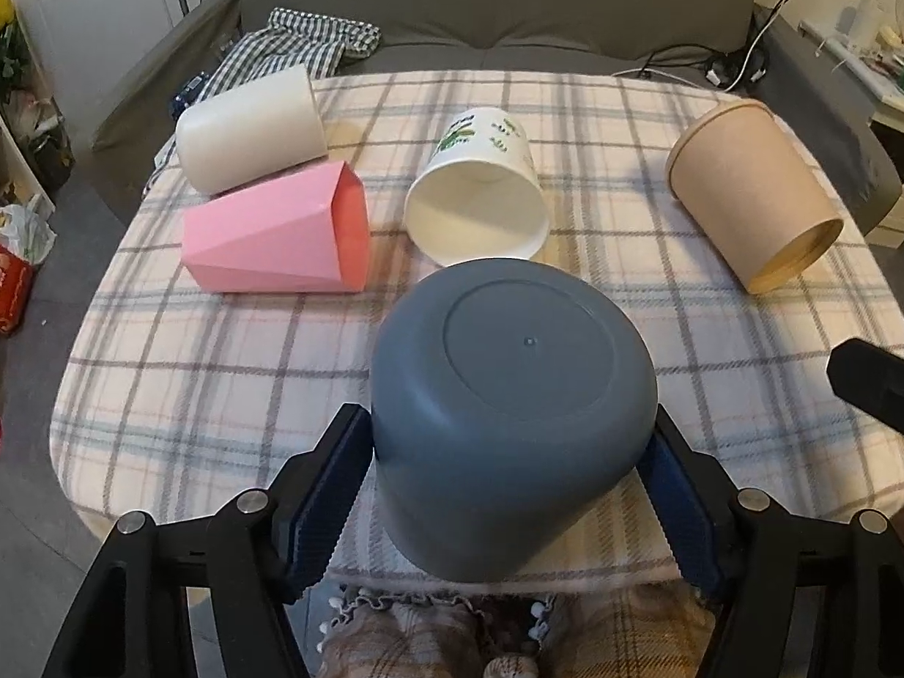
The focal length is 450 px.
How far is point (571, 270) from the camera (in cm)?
24.9
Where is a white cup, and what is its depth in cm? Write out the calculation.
Pixel: (475, 204)
Edge pixels: (409, 191), (537, 179)
Apparent size = √((537 - 409)² + (191 - 179)²) = 129 px
Real size ≈ 6.0 cm
Distance from the camera = focal length × real size / apparent size = 450 × 6.0 / 129 = 20.9 cm
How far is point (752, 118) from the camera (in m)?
0.216
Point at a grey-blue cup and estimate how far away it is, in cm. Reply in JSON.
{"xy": [516, 386], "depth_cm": 8.9}
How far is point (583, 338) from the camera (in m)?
0.100
